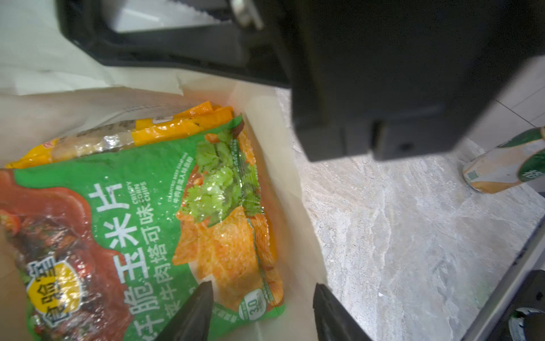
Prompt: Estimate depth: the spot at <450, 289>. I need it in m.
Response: 0.29 meters

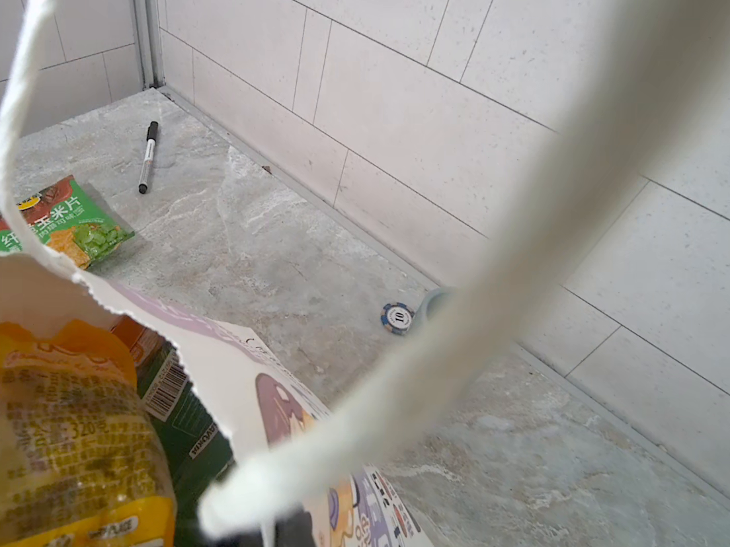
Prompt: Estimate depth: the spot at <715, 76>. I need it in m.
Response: 0.36 meters

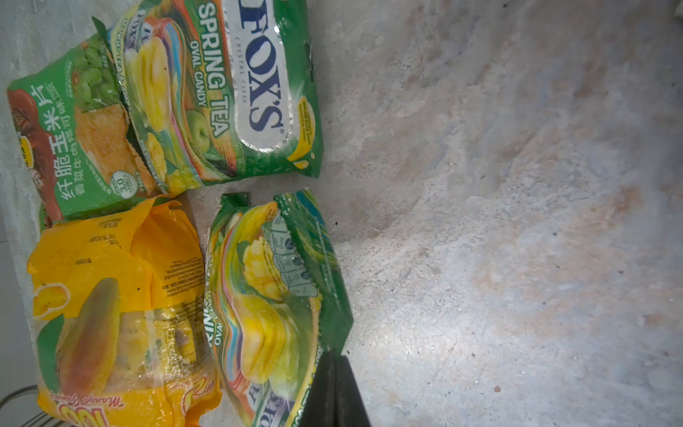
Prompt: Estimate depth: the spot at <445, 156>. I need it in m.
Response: 0.15 meters

